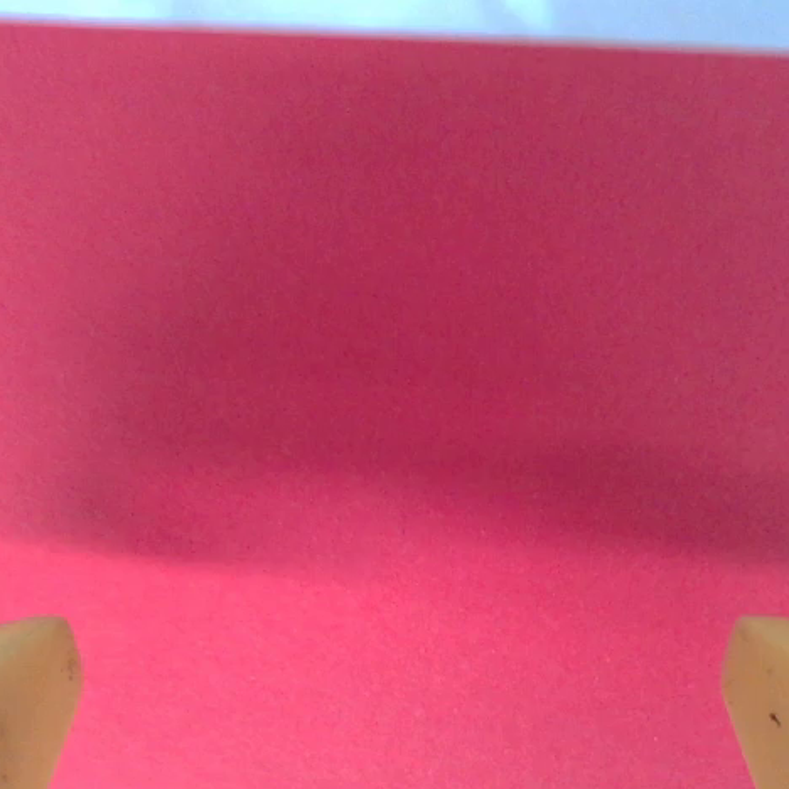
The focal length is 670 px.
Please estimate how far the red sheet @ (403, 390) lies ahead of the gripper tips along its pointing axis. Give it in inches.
Looks like 1.1 inches.

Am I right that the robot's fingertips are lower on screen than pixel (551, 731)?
No.

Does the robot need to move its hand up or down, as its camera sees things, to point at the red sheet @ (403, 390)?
Up in the wrist-cam view.

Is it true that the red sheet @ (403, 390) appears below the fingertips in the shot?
No.

